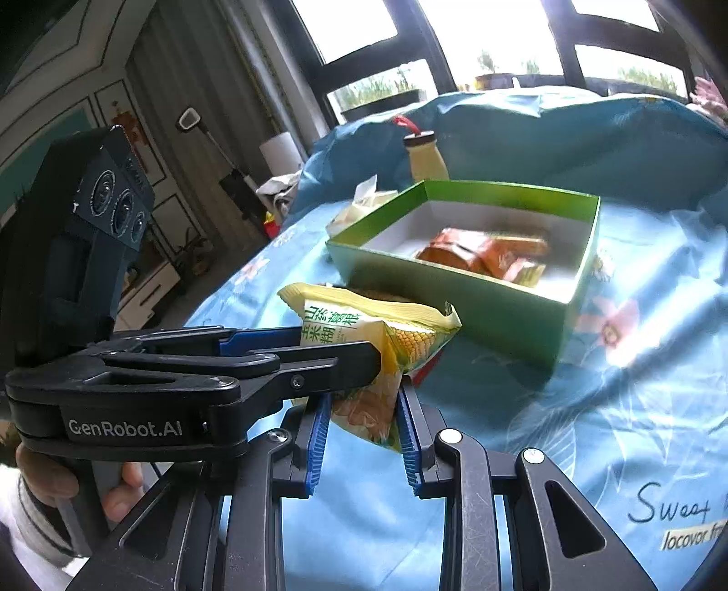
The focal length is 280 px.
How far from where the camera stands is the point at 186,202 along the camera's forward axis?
1.98 meters

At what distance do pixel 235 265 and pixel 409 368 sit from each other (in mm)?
2038

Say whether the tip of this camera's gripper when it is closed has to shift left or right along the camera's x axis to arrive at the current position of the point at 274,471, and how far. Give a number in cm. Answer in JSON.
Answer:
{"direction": "left", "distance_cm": 2.5}

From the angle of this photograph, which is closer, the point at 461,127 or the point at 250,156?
the point at 461,127

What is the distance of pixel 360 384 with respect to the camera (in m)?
0.11

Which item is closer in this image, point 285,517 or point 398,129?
point 285,517

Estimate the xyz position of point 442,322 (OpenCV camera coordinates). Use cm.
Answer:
(3.4, 0.5, 11.8)

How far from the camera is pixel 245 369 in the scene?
74mm

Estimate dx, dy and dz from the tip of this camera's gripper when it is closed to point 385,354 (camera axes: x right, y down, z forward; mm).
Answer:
(8, -19, -19)

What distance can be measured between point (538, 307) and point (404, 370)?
105 millimetres

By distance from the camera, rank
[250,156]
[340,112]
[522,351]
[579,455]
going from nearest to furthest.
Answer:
[579,455] → [522,351] → [340,112] → [250,156]

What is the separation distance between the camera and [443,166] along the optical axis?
447 mm

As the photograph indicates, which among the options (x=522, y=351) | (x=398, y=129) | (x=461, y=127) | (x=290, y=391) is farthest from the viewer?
(x=398, y=129)

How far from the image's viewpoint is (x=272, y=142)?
3.422ft

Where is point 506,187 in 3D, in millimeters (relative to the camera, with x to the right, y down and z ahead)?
(181, -155, 293)

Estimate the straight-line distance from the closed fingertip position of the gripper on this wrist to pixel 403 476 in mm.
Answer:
83

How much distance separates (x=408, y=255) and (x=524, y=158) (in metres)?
0.32

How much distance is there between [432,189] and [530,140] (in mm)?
244

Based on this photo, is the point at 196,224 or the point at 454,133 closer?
the point at 454,133

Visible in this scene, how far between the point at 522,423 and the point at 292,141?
1344 mm

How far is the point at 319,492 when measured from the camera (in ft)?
0.55

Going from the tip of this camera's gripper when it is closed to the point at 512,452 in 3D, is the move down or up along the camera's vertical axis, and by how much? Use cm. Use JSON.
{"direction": "down", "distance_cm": 5.4}

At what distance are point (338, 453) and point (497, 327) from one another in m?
0.15

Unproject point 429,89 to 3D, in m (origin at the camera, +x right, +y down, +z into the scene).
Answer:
(0.307, -1.012, 0.957)

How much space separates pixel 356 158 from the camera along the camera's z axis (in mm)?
665

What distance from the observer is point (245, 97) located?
106.3cm

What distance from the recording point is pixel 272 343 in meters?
0.14
